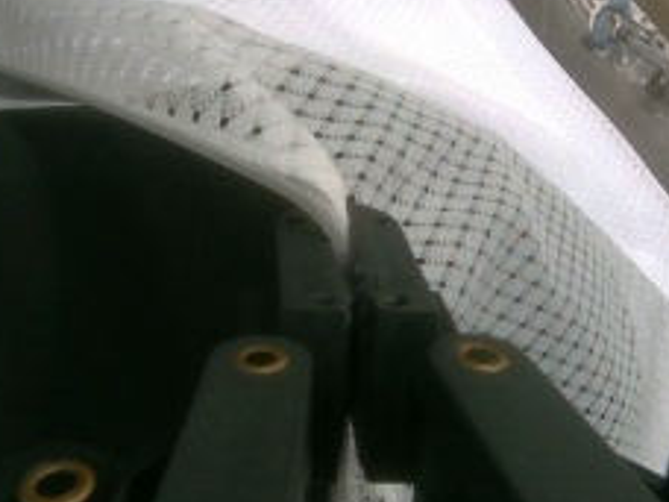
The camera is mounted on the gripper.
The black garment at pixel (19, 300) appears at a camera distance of one hundred fifty-seven millimetres.
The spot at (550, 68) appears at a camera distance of four hundred twenty-five millimetres.
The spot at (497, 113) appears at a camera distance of three hundred seventy-three millimetres.
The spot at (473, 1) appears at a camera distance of four hundred seventeen millimetres.
